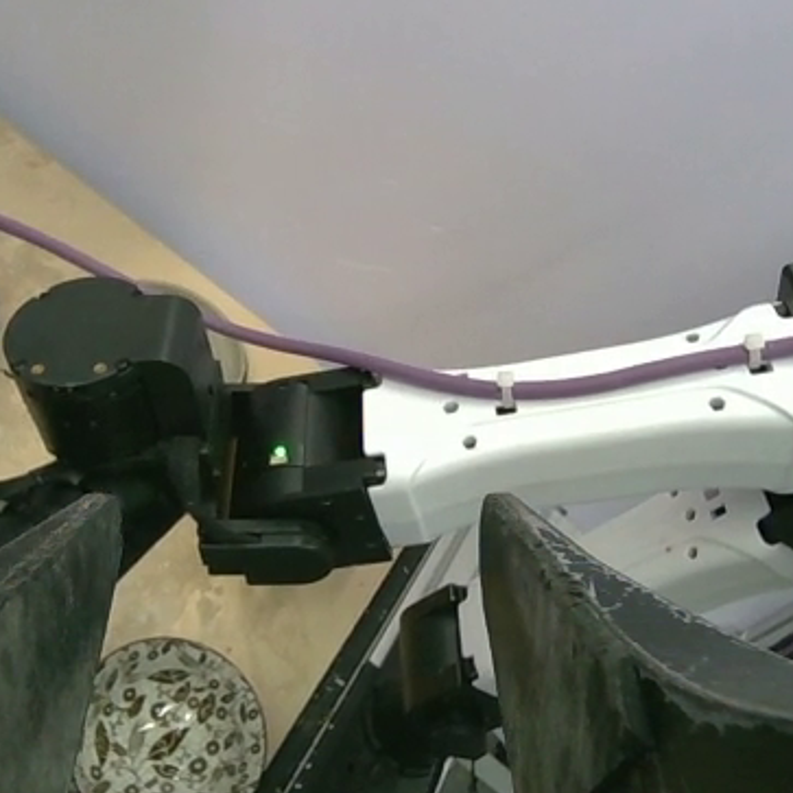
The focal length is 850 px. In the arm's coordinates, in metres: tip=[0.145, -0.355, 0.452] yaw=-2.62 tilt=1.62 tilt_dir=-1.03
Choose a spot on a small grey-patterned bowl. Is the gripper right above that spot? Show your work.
Small grey-patterned bowl: at (169, 765)
Where the gripper would land: below the image
Error right in the image ~ 0.077 m
Error up in the image ~ 0.112 m
Image right, in the arm's axes = (cos(yaw), sin(yaw)) = (cos(-2.62), sin(-2.62)) = (-0.867, -0.498)
Image up, in the arm's axes = (-sin(yaw), cos(yaw)) = (0.498, -0.867)
Move = error right * image right + error up * image up = 0.077 * (-0.867, -0.498) + 0.112 * (0.498, -0.867) = (-0.011, -0.135) m
New position = tip + move = (0.145, -0.355) + (-0.011, -0.135) = (0.134, -0.490) m
Distance to move = sqrt((-0.011)**2 + (-0.135)**2) = 0.135 m
Lined up (within 0.02 m)? 0.135 >= 0.02, so no
